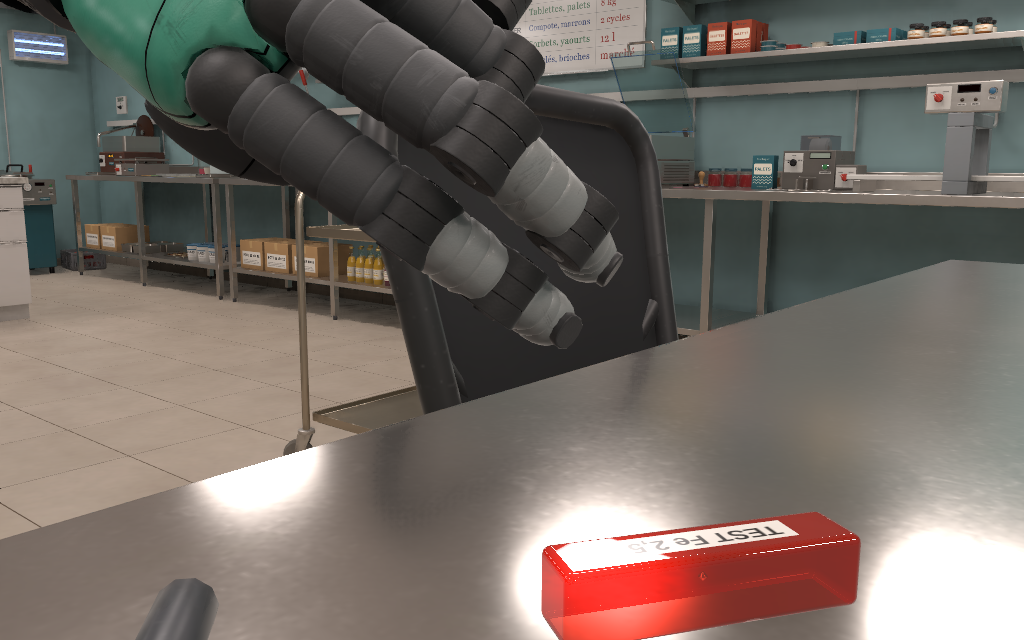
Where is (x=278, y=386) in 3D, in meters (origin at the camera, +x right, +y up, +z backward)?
(-1.043, -0.297, -3.935)

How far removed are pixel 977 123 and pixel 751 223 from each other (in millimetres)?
1321

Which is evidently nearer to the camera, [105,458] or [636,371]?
[636,371]

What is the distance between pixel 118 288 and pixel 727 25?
16.958 ft

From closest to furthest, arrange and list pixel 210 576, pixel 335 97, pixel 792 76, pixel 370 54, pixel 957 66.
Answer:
pixel 370 54
pixel 210 576
pixel 957 66
pixel 792 76
pixel 335 97

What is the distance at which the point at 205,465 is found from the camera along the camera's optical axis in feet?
9.496

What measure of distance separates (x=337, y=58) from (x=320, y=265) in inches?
226.11

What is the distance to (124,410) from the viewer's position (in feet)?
11.600

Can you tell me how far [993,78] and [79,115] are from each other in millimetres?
7948

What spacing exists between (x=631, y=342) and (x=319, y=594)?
2.695 feet

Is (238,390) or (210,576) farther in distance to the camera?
(238,390)

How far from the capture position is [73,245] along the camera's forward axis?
28.356 ft

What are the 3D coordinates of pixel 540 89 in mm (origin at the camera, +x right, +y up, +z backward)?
(32, 256, -978)

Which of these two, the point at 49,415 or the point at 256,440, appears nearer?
the point at 256,440

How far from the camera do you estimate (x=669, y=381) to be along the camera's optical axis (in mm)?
574

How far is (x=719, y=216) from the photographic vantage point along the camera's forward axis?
456.7 centimetres

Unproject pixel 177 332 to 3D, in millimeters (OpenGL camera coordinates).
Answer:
(-1969, -74, -5188)

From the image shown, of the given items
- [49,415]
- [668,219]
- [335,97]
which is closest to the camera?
[49,415]

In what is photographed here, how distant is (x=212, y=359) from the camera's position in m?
4.473

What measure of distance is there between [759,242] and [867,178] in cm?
94.7

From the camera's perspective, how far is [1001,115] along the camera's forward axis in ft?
12.121

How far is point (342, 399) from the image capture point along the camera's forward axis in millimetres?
3723

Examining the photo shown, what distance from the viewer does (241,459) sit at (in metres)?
2.956
